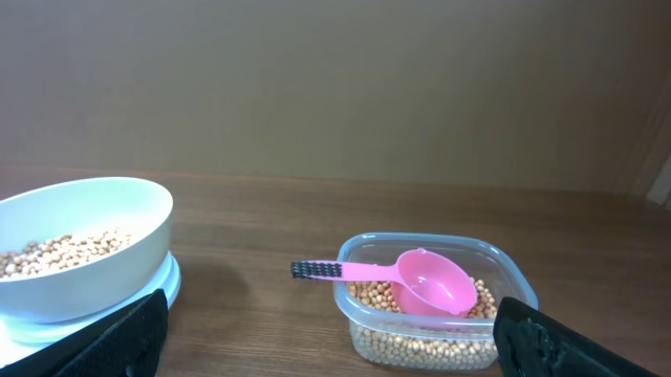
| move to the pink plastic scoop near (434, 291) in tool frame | 3.8 in to the right, 6.1 in down, 7.2 in forward |
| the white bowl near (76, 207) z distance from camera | 14.1 in |
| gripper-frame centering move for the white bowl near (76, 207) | 10.8 in to the left, 3.8 in down |
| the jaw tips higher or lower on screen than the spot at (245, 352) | higher |
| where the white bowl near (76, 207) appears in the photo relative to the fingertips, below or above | above |
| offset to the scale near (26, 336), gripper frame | 9.4 in to the left, 5.6 in down, 4.6 in forward |
